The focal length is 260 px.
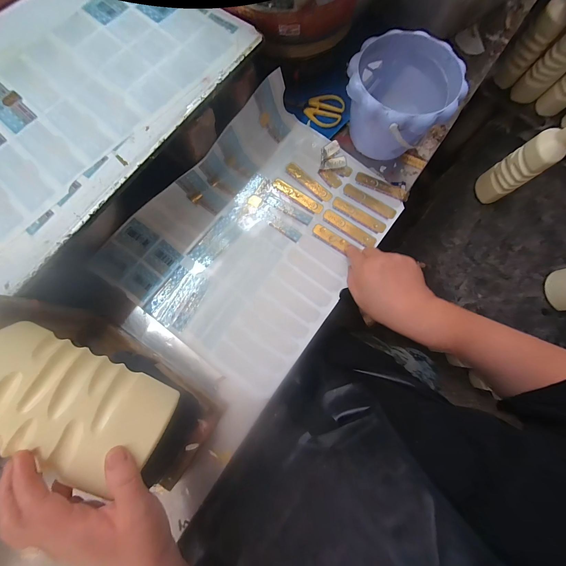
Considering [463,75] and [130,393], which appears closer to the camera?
[130,393]

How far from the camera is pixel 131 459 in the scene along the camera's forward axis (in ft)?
0.77

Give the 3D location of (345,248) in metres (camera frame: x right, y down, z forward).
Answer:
(0.098, -0.055, 0.412)

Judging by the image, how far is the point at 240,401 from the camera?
0.37 m

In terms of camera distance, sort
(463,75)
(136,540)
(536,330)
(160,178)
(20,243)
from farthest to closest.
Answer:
(536,330) > (160,178) > (463,75) > (20,243) > (136,540)

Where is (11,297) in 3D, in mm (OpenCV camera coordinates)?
(-275, 14, 264)

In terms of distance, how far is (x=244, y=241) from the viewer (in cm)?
41.0

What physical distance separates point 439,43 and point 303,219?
0.976 ft

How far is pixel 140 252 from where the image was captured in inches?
16.17

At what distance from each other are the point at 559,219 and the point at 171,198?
103.4cm

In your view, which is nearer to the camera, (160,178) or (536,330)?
(160,178)

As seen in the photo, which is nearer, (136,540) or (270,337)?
(136,540)

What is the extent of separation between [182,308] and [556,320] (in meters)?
0.92

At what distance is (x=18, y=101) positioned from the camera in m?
0.32

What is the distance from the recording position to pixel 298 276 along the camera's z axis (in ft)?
1.31

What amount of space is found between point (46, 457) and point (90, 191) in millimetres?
264

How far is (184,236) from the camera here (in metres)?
0.42

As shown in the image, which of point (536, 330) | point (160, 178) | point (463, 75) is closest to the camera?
point (463, 75)

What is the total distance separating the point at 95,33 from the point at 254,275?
378mm

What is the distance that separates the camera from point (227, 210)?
425 mm

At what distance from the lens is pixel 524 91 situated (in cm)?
78.1

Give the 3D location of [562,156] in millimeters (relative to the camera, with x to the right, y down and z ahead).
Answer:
(580, -261, 541)

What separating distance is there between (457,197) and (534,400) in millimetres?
581
